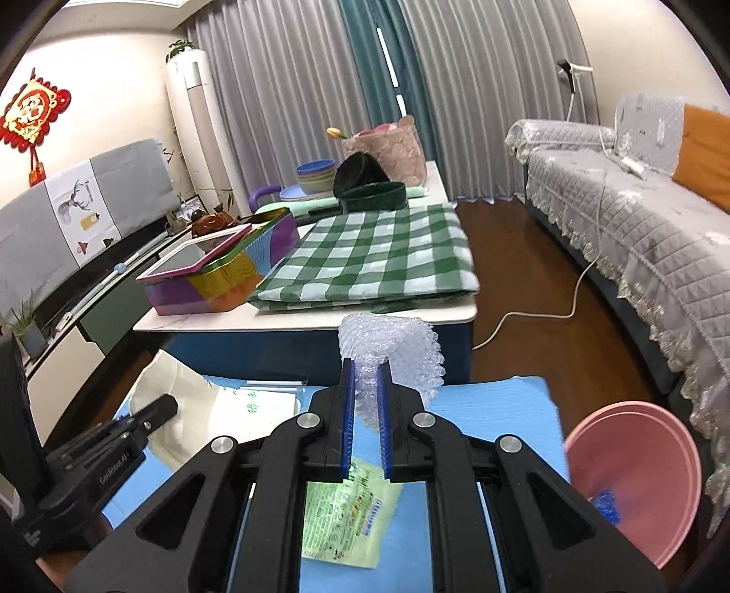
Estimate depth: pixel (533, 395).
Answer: Approximately 10.1 in.
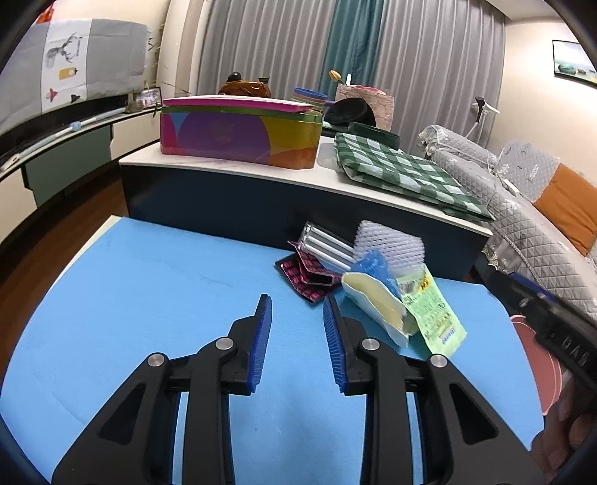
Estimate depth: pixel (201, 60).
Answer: Approximately 57.5 in.
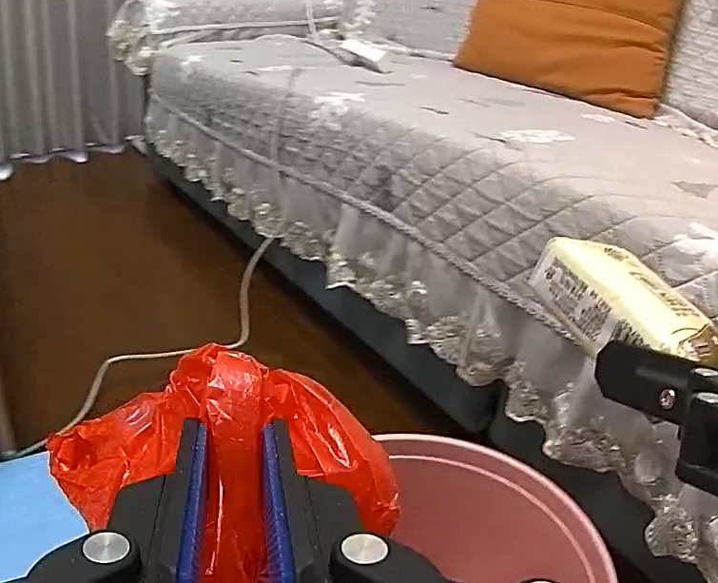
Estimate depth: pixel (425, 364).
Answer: Approximately 31.2 in.
